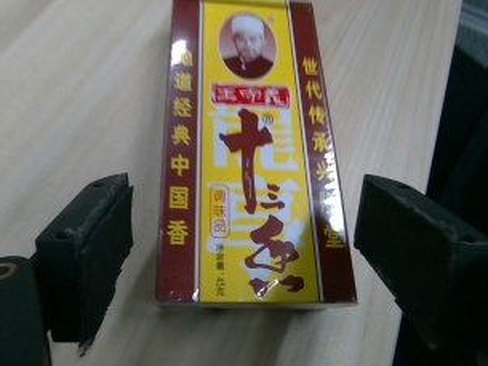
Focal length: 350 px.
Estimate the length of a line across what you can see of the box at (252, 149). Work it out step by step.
Physical size ≈ 5.6 cm
Endpoints: (165, 149), (333, 149)
Apparent size = 333 - 165 = 168 px
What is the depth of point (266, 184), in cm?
11.0
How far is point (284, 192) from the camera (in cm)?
11.0
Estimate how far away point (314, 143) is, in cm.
11.8
